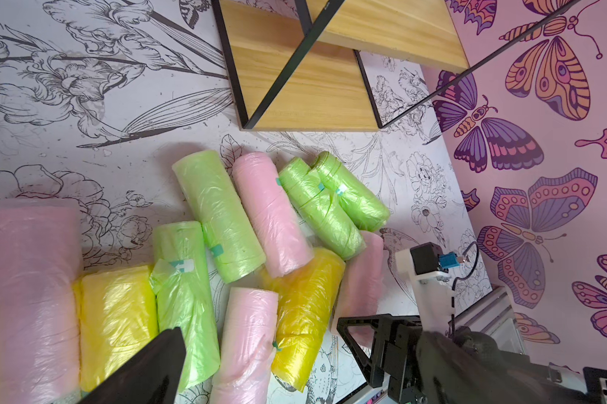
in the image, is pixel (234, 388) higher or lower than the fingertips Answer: Pixel (234, 388) is lower in the image.
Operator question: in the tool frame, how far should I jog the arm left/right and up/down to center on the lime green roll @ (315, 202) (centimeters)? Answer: Move 1.6cm right and 5.7cm down.
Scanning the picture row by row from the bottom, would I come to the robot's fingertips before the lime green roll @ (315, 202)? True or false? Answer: True.
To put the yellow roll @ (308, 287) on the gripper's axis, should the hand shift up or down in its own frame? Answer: Go down.
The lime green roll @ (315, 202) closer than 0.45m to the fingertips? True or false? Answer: True
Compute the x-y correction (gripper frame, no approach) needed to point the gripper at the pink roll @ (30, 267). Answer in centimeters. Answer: It's 19.4cm left and 3.0cm down in the gripper's frame.
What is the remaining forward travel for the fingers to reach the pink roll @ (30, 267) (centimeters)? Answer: 7.7cm.
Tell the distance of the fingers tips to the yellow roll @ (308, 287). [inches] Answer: Approximately 7.9in.
